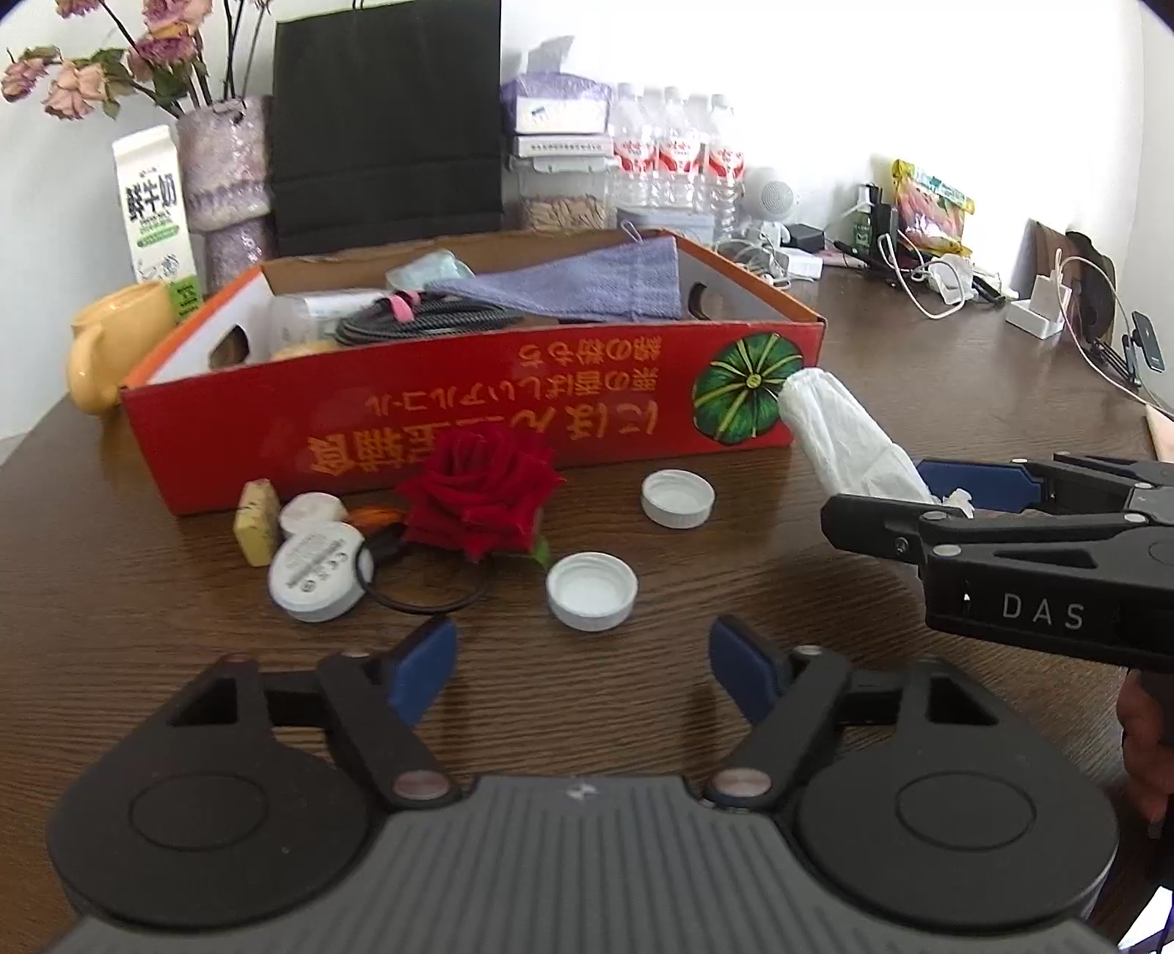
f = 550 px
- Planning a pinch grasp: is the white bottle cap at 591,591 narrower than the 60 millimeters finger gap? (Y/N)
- Y
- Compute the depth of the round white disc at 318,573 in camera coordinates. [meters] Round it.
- 0.18 meters
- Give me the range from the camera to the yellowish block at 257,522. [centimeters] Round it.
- 19 centimeters
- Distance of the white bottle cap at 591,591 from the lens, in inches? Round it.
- 7 inches
